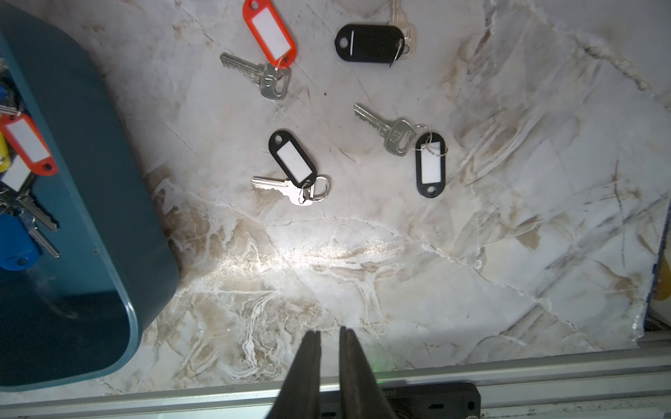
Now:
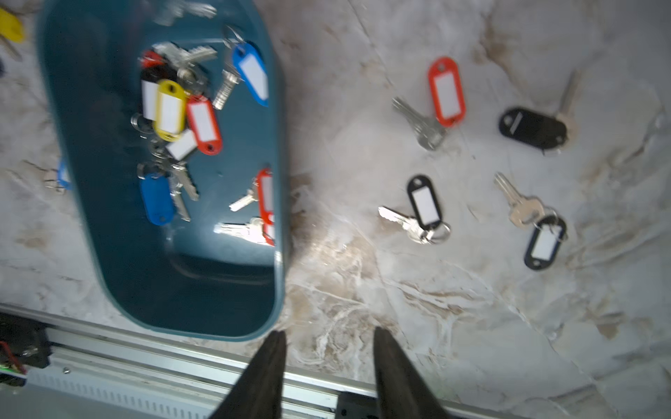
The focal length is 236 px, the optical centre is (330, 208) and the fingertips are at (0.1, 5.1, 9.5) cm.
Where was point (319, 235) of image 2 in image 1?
[202, 229]
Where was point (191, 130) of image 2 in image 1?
[18, 153]
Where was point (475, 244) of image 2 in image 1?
[363, 188]
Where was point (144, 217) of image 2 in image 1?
out of view
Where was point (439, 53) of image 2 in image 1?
out of view
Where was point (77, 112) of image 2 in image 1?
out of view
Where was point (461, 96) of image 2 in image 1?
[285, 30]
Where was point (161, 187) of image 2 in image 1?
[9, 226]
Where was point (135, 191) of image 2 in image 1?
out of view
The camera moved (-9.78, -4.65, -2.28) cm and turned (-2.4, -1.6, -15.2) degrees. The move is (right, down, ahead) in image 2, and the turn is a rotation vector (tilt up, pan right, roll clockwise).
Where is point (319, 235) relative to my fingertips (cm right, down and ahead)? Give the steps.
In image 1: (202, 229)
Lens distortion: small
With the camera's turn undone = (202, 229) rotated by (2.4, 1.6, 15.2) degrees = (211, 186)
Disparity in x = 211 - 319 = -108 px
Pixels from centre = 211 - 330 = -119 px
Depth = (focal length * move right - pixels from centre * move ahead) / disparity = (236 * (-9.78) - (-119) * (-2.28)) / (-108) = (-2308.08 - 271.32) / (-108) = -2579.4 / (-108) = 23.9 cm
Right of the camera ~ -1.1 cm
Down from the camera ~ 2.5 cm
Offset = (right, down, depth) - fingertips = (-1.1, 2.5, 23.9) - (0.1, 5.1, 9.5) = (-1.2, -2.6, 14.4) cm
Between the fingers? no
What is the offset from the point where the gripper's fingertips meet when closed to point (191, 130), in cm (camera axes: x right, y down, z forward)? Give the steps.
In image 1: (18, 153)
Lens distortion: small
With the camera's turn undone = (18, 153) rotated by (2.4, 1.6, 15.2) degrees = (56, 67)
Disparity in x = 56 - 191 = -135 px
Pixels from centre = 56 - 330 = -274 px
Depth = (focal length * move right - pixels from centre * move ahead) / disparity = (236 * (-9.78) - (-274) * (-2.28)) / (-135) = (-2308.08 - 624.72) / (-135) = -2932.8 / (-135) = 21.7 cm
Right of the camera ~ -12.8 cm
Down from the camera ~ -6.7 cm
Offset = (right, down, depth) - fingertips = (-12.8, -6.7, 21.7) - (0.1, 5.1, 9.5) = (-12.9, -11.8, 12.2) cm
Between the fingers? no
